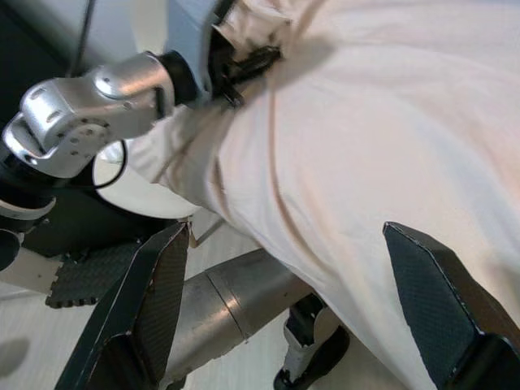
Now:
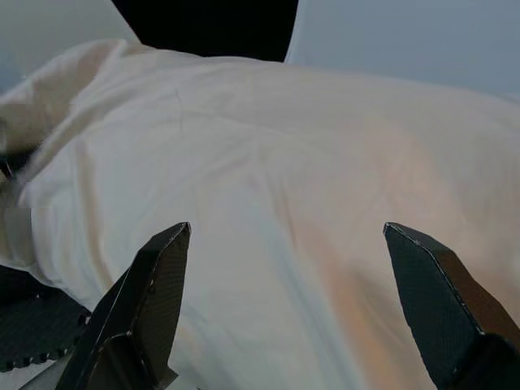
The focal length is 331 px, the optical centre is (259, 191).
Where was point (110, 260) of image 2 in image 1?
[289, 190]
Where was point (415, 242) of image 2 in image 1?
on the gripper
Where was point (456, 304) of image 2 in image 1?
on the gripper
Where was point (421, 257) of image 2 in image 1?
on the gripper
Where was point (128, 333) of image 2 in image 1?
on the gripper
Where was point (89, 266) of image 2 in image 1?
[263, 196]
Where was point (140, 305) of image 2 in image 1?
on the gripper
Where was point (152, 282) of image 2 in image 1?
on the gripper
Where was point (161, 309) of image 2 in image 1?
on the gripper
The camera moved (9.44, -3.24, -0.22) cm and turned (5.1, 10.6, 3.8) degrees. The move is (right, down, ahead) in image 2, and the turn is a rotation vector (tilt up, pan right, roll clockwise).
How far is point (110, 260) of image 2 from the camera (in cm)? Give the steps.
Same point in image 1: (289, 190)
Lens distortion: small
With the camera's turn undone = (289, 190) rotated by (-5.1, -10.6, -3.8) degrees = (228, 220)
Shift in x = 228 - 110 = 118 px
Pixels from centre = 228 - 259 = -31 px
Depth = (focal length * move right - pixels from centre * move ahead) / shift = (331 * 9.44 - (-31) * (-0.22)) / 118 = (3124.64 - 6.82) / 118 = 3117.82 / 118 = 26.4 cm
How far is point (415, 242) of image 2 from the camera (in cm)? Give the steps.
Same point in image 1: it moves with the camera, so can't triangulate
Estimated depth: about 9.0 cm
